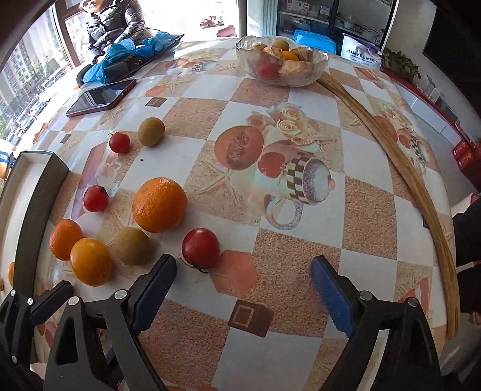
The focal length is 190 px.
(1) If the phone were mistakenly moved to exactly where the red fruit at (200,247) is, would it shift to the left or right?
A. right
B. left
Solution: A. right
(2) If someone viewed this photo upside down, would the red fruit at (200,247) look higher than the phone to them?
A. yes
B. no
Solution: A. yes
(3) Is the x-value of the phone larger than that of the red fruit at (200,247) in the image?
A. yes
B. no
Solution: B. no
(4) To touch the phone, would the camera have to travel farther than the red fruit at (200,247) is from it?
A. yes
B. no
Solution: A. yes
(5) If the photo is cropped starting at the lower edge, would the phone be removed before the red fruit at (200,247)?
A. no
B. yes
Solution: A. no
